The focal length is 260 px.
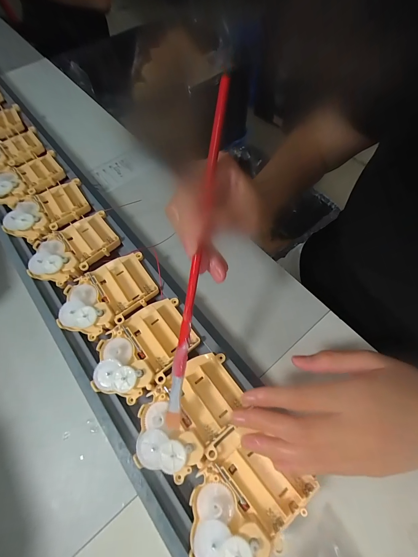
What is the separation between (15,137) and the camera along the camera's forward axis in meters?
0.405

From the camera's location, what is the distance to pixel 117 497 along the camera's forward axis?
231 millimetres

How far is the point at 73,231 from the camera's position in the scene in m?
0.321

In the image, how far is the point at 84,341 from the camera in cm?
26.1

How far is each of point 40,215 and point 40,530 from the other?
12.40 inches

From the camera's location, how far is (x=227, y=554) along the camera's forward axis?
0.176 meters

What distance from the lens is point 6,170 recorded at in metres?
0.369

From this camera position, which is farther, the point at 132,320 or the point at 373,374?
the point at 132,320

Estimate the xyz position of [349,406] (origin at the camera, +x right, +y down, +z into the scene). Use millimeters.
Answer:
(94, 86, 174)

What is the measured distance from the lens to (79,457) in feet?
0.805

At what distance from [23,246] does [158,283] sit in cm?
17.8

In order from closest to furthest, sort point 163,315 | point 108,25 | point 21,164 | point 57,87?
point 163,315 → point 21,164 → point 57,87 → point 108,25

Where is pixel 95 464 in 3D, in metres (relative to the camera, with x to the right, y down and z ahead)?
(-0.106, 0.174, 0.243)

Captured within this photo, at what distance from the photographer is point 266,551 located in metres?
0.180

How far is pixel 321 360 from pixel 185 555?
171 mm

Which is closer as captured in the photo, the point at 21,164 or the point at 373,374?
the point at 373,374

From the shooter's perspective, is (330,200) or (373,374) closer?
(373,374)

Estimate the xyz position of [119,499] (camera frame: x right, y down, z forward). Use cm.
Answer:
(-8.0, 19.6, 23.0)

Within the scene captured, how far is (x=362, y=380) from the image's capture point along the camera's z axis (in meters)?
0.181

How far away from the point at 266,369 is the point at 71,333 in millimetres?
206

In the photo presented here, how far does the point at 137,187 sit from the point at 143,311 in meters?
0.221

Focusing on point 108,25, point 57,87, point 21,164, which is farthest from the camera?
point 108,25

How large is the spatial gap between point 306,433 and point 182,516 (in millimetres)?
121
